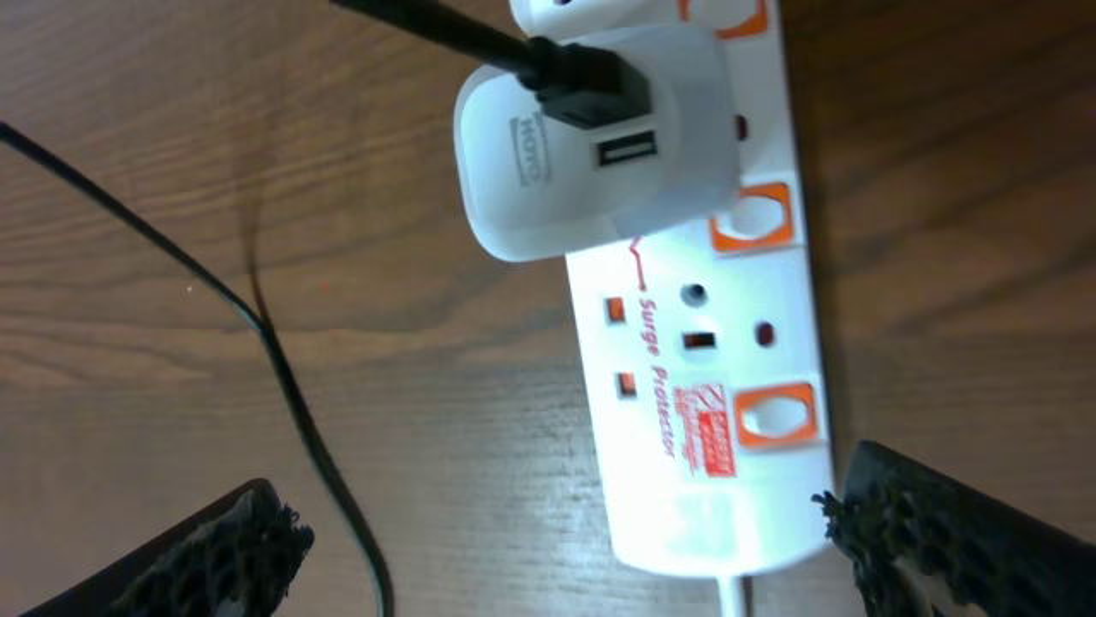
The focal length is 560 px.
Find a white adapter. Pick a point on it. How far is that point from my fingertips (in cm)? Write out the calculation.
Where the fingertips would meet: pixel (541, 510), depth ~ 9.5 cm
White adapter: pixel (569, 189), depth ~ 12.7 cm
Ahead = object depth - fingertip depth = 12.7 - 9.5 = 3.2 cm
Right of the fingertips ~ 0.6 cm
Down from the fingertips ~ -6.1 cm
Distance = sqrt(ahead**2 + right**2 + down**2) = sqrt(3.2**2 + 0.6**2 + (-6.1)**2) = 6.9 cm
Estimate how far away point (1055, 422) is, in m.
0.15
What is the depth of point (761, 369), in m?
0.15
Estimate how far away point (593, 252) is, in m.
0.16
